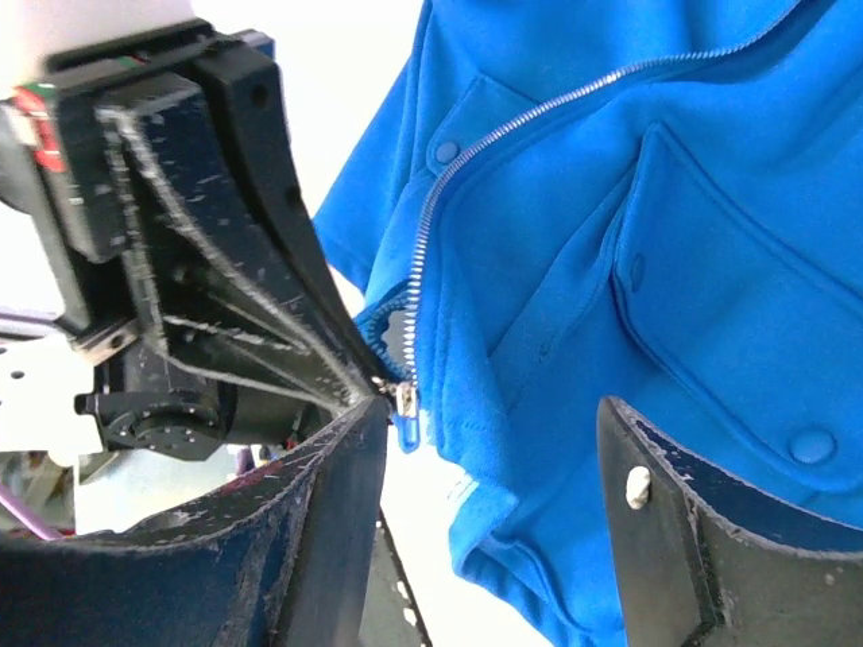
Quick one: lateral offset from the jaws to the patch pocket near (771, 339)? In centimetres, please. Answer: 11.4 right
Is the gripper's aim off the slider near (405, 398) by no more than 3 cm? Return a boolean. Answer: false
